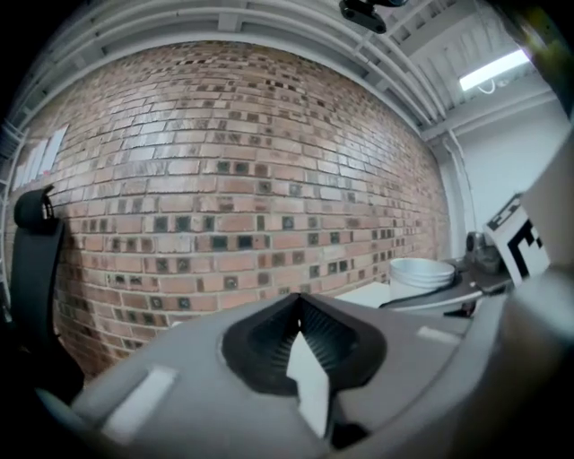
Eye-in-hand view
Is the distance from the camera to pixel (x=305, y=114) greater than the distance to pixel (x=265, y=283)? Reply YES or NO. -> YES.
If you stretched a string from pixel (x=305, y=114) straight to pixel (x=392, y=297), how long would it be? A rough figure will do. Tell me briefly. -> The segment joining pixel (x=305, y=114) and pixel (x=392, y=297) has a length of 72 cm.
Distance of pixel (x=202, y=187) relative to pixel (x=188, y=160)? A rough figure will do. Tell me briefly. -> Measured in 3D, the distance from pixel (x=188, y=160) to pixel (x=202, y=187) is 11 cm.
